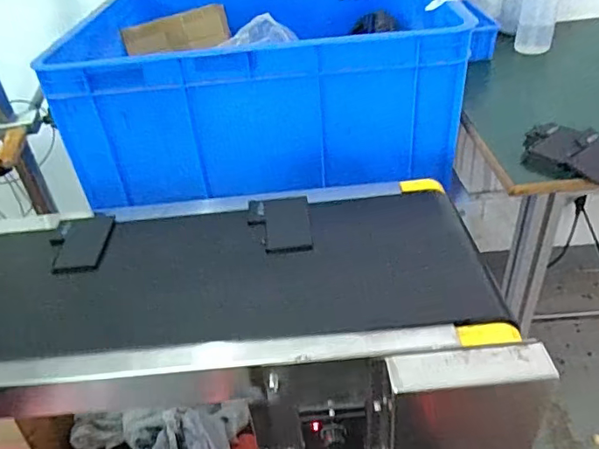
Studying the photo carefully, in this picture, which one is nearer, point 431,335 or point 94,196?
point 431,335

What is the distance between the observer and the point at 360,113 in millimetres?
707

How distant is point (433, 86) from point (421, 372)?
1.397ft

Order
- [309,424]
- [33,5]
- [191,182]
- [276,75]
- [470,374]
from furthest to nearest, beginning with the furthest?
1. [33,5]
2. [191,182]
3. [276,75]
4. [309,424]
5. [470,374]

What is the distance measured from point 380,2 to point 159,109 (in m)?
0.53

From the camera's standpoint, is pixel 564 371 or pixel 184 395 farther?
pixel 564 371

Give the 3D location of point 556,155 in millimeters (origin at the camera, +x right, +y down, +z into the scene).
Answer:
(325, -88, 652)

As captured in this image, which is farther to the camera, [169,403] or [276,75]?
[169,403]

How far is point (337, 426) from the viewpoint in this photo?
1.501 feet

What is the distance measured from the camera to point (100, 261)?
1.729ft

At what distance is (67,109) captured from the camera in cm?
69.7

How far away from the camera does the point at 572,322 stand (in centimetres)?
140.7

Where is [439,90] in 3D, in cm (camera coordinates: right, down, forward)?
(18.8, -18.1, 68.6)

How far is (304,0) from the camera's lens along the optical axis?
1.04m

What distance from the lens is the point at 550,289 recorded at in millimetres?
1564

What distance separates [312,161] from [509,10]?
1.938ft

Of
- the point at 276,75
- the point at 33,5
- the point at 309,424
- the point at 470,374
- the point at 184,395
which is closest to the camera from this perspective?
the point at 470,374

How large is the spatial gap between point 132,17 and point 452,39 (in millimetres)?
665

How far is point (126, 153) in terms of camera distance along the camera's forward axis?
29.42 inches

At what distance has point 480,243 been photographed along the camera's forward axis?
1.44 m

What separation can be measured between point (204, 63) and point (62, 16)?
0.54 m

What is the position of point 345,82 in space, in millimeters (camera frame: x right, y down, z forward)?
(62, -190, 676)

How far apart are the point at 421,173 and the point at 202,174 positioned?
1.071 feet
